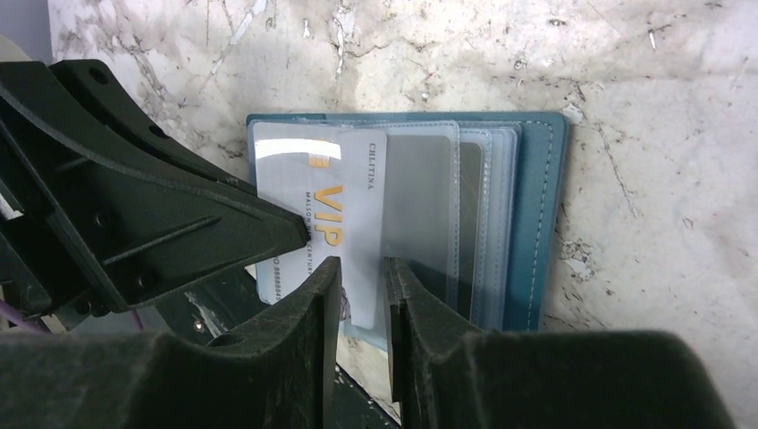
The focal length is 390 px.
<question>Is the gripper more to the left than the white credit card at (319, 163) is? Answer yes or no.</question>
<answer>No.</answer>
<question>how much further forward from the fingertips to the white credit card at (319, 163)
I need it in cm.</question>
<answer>3.8 cm.</answer>
